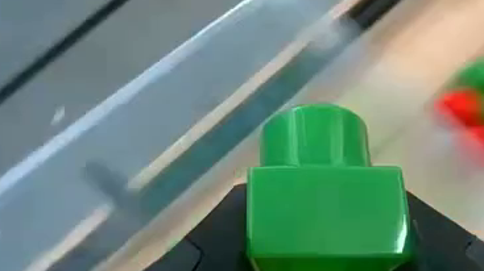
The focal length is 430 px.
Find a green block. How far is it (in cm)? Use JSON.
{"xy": [326, 201], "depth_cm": 8.3}
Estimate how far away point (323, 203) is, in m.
0.083
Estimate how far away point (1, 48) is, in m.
1.786
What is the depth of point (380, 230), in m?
0.081
